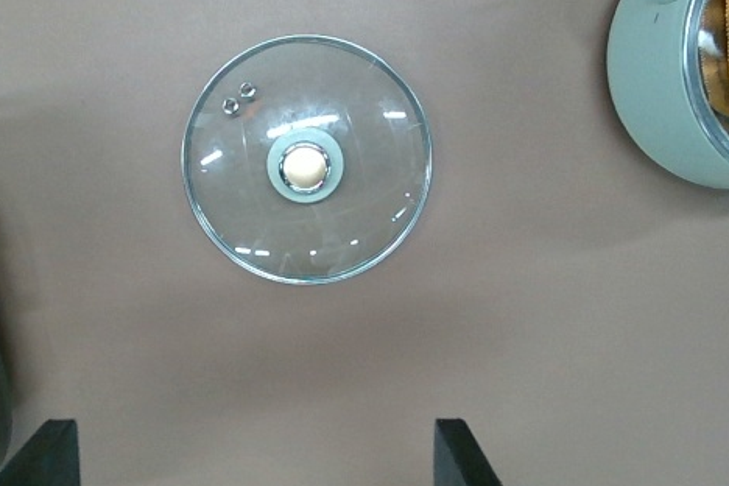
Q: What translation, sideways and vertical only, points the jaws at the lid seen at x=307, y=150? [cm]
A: Shift it 2.0 centimeters to the right and 7.8 centimeters up.
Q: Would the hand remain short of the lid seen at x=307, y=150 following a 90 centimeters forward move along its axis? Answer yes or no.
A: No.
